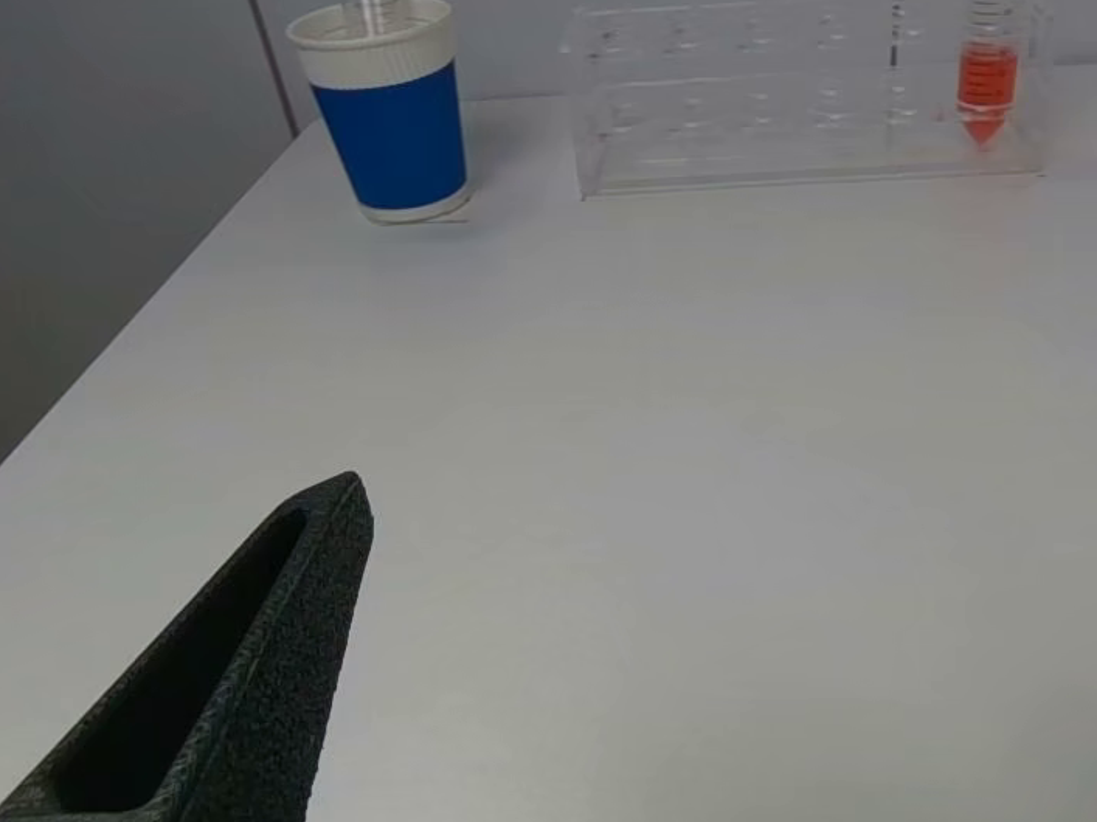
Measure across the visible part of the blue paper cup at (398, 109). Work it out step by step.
Physical size ~ 6.4 cm
Opposite edges: (325, 118), (457, 103)
Size in pixels = sqrt((457 - 325)**2 + (118 - 103)**2) = 133 px
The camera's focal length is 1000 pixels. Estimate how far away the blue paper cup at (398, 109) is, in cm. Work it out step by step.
Depth = focal length * physical size / size in pixels = 1000 * 6.4 / 133 = 48.1 cm
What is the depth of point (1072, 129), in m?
0.547
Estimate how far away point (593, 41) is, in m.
0.635
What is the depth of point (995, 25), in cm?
61.0
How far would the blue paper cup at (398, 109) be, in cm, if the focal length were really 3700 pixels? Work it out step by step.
Depth = focal length * physical size / size in pixels = 3700 * 6.4 / 133 = 178.0 cm
